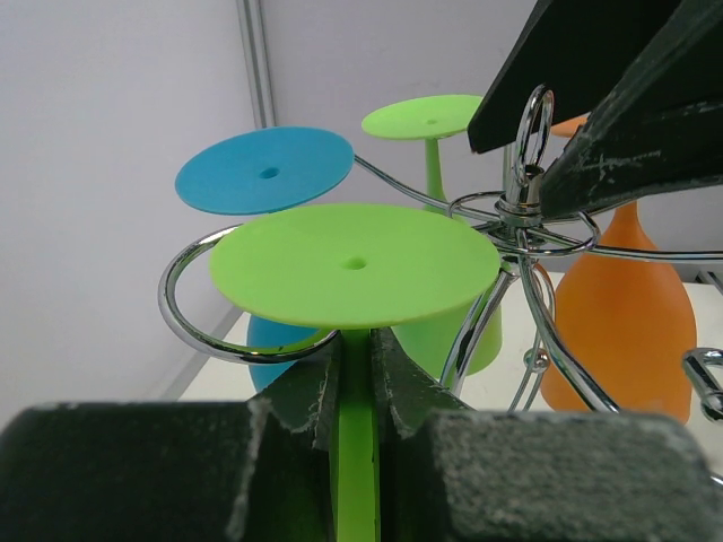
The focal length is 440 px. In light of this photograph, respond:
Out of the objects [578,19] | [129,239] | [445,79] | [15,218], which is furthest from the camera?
[445,79]

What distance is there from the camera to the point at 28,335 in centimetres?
37.0

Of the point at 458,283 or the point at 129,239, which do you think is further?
the point at 129,239

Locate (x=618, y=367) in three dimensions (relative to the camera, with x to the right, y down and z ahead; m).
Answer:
(0.146, 0.053, 0.251)

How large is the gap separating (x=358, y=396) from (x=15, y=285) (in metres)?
0.37

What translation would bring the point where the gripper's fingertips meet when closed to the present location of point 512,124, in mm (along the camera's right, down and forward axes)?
(64, -83, 40)

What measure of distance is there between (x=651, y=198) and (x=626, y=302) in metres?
0.54

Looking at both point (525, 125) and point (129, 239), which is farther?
point (129, 239)

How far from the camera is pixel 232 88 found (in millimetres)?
653

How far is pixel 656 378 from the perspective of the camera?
24.7 cm

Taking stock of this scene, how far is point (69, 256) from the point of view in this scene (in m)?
0.40

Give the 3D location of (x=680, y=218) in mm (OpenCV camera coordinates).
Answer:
(497, -89, 683)

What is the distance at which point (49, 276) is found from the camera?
38.5 centimetres

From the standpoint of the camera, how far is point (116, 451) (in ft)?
0.11

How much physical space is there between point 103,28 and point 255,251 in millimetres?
440

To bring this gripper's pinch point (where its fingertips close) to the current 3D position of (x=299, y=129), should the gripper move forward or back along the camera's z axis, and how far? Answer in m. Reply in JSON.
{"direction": "forward", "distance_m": 0.056}

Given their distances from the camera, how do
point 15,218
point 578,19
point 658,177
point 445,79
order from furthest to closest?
point 445,79 → point 15,218 → point 578,19 → point 658,177

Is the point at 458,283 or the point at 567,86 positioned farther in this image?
the point at 567,86

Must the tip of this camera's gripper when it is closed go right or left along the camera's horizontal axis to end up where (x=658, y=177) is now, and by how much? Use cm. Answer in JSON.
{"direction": "right", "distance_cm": 8.6}

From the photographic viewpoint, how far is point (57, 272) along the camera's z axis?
0.39 metres

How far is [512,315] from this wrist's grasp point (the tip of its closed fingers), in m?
0.53

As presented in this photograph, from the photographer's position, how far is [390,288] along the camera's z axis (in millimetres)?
103

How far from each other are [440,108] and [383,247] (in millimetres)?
166

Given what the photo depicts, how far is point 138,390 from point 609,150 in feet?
1.75

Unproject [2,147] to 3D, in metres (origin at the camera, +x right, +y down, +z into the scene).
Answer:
(-0.277, -0.099, 0.338)

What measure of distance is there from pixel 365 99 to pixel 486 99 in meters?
0.55

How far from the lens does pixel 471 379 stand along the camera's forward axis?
0.53 metres
